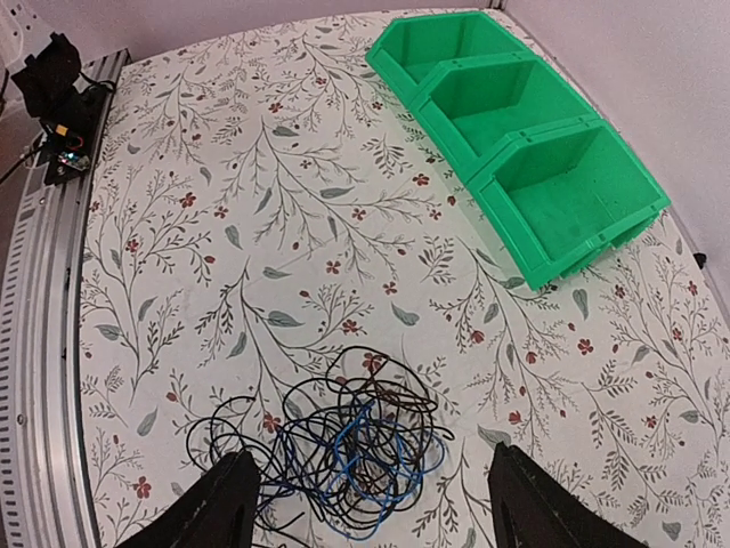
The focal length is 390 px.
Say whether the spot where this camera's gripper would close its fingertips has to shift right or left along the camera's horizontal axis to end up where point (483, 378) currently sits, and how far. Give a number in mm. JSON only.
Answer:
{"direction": "right", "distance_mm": 96}

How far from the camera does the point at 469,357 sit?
316 millimetres

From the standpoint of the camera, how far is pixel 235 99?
0.456 meters

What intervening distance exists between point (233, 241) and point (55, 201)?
0.903 feet

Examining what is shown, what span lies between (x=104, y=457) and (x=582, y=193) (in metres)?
0.561

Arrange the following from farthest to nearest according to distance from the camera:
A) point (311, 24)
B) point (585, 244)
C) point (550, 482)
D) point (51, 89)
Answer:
point (311, 24), point (51, 89), point (585, 244), point (550, 482)

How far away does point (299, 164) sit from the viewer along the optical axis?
1.327 feet

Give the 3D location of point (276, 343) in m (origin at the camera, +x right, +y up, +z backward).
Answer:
(-0.076, -0.060, -0.318)

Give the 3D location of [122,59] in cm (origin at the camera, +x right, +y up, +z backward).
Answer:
(-43.0, 37.2, -52.2)

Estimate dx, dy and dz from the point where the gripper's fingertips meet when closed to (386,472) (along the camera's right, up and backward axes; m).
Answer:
(0.014, -0.101, -0.178)

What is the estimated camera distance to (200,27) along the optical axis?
0.559 m

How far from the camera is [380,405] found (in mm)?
290

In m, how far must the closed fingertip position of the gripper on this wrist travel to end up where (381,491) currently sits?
0.208

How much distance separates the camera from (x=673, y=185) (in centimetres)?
41.5

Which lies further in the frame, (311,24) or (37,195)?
(311,24)

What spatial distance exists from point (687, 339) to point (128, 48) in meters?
0.955

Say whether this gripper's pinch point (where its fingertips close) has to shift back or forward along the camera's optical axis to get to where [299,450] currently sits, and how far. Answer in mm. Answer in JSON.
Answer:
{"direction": "forward", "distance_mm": 185}

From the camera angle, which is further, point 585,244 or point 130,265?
point 130,265

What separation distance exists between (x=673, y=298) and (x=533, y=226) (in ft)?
0.638

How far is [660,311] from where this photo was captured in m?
0.339

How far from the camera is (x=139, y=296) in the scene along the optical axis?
331 millimetres

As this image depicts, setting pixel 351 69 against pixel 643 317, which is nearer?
pixel 643 317

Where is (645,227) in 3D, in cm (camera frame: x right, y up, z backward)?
(27.8, 4.4, -31.8)

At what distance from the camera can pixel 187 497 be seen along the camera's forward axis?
6.8cm

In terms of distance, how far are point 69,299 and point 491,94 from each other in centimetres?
53.3

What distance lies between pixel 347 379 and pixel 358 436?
0.156 ft

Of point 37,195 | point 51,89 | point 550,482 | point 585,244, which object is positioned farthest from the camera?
point 37,195
